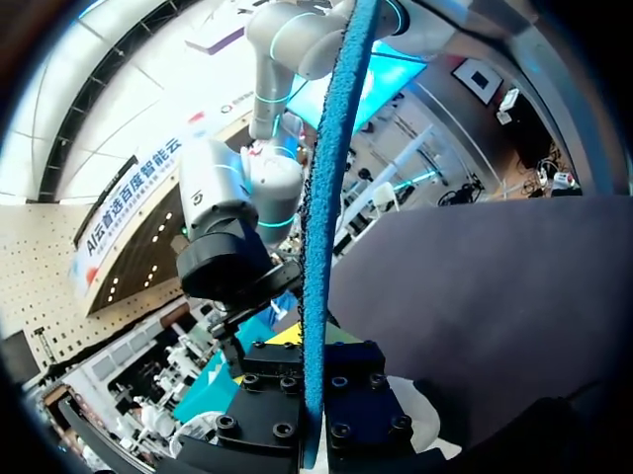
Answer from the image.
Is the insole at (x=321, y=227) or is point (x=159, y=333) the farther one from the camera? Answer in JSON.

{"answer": "point (x=159, y=333)"}

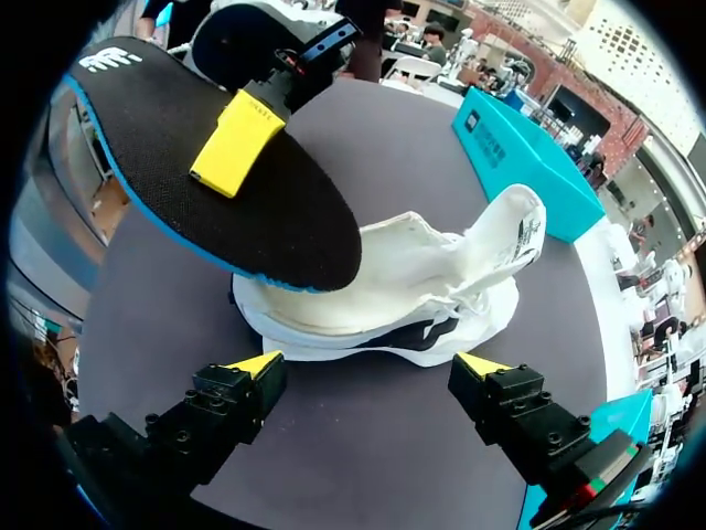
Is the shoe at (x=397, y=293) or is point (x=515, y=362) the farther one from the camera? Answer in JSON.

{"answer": "point (x=515, y=362)"}

